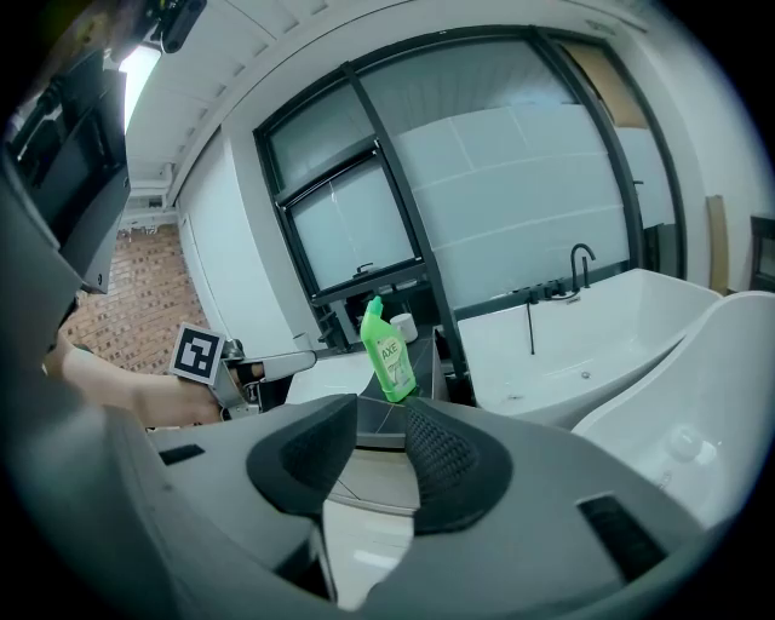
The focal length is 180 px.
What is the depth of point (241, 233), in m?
1.015
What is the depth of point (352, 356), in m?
0.727
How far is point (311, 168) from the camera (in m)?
1.115
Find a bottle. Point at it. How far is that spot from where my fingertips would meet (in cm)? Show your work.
Where the fingertips would meet: at (372, 394), depth ≈ 10.7 cm
Bottle: at (389, 355), depth ≈ 37.3 cm
Forward = object depth - fingertip depth = 37.3 - 10.7 = 26.6 cm
Right of the fingertips ≈ 1.9 cm
Down from the fingertips ≈ 4.5 cm
Straight-line distance = √(forward² + right² + down²) = √(26.6² + 1.9² + 4.5²) = 27.0 cm
